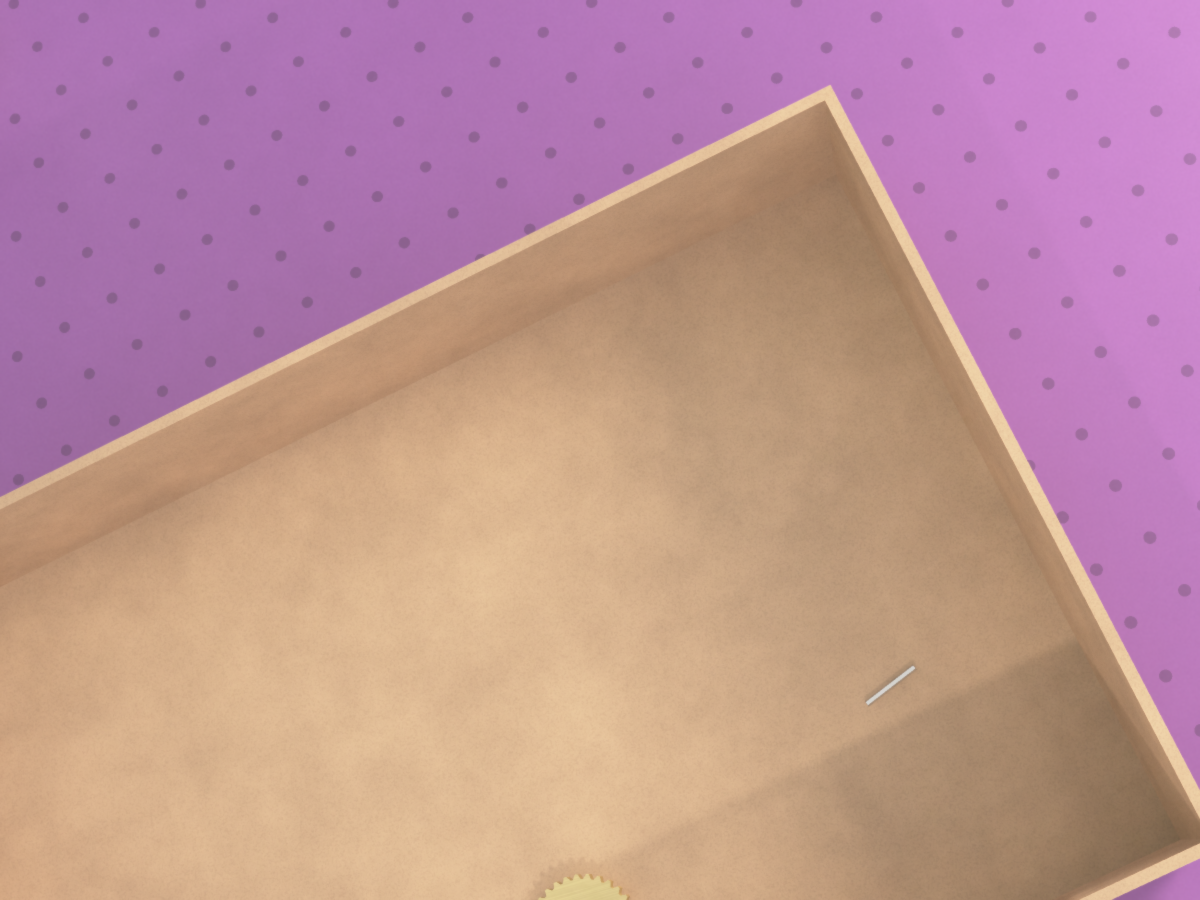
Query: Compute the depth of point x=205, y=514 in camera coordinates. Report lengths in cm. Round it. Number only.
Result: 116
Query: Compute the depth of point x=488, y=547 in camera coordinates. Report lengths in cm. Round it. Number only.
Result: 114
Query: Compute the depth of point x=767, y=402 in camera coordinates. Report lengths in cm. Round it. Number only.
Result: 113
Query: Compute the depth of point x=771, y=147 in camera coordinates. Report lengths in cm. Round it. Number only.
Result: 106
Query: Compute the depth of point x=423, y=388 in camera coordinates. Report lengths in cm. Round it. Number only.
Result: 116
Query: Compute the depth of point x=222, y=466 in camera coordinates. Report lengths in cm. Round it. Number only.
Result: 115
